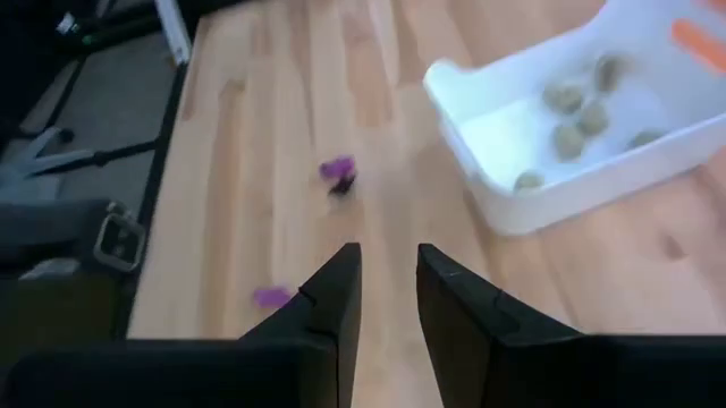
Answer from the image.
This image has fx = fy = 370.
[request] How far into the scene is the surface at 523,104, counting from the camera? (Unit: centimeters) Just the number.
[reply] 34.3
[request] Find the distance between the surface at 601,349 and the camera. (Unit: centimeters) Just the number.
[reply] 3.8
[request] Determine the distance from the surface at 166,331 to the surface at 416,39. (Unit: centimeters) Just the number.
[reply] 40.3
[request] I want to know how far the surface at 309,113 is from the camera. (Unit: centimeters) Just the number.
[reply] 41.7
